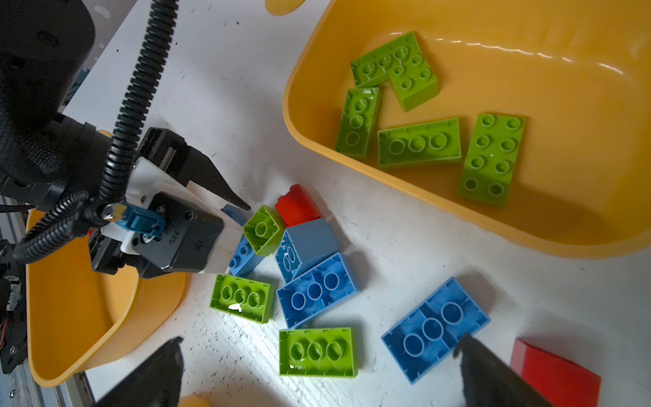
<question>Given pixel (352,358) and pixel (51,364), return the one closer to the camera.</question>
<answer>pixel (352,358)</answer>
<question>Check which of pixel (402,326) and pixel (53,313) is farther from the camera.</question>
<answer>pixel (53,313)</answer>
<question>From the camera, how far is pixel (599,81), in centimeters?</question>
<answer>19.9 cm</answer>
